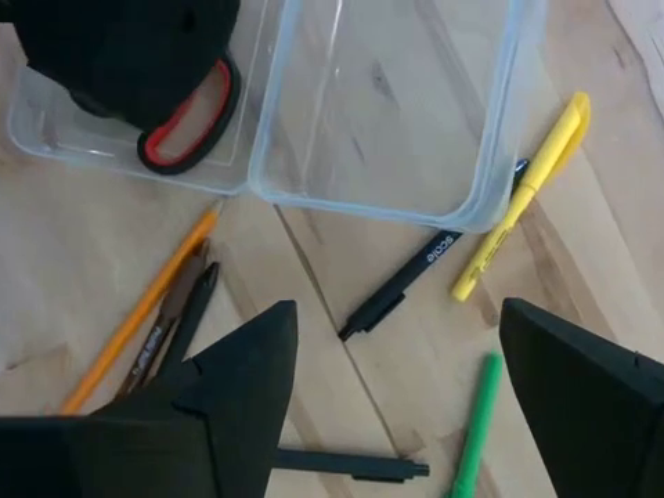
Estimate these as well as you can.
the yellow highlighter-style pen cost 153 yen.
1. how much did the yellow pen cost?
153 yen
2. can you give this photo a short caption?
a gripper hovers over pens and a pencil scattered around clear containers on a wooden surface.
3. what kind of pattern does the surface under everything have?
it has a light wood grain with some darker streaks and knots.
4. What distance separates the pens @ <403, 282> from the surface at <139, 226>? Reply in plain English.
As the crow flies, the pens @ <403, 282> to the surface at <139, 226> is 14.7 cm.
5. distance camera the surface at <396, 210>
Reply in plain English.
The surface at <396, 210> sits 25.3 cm from the camera.
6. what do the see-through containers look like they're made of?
clear plastic
7. How far from the surface at <601, 111> is the surface at <284, 100>? Reply in plain English.
Measured in 3D, the distance from the surface at <284, 100> to the surface at <601, 111> is 18.5 cm.
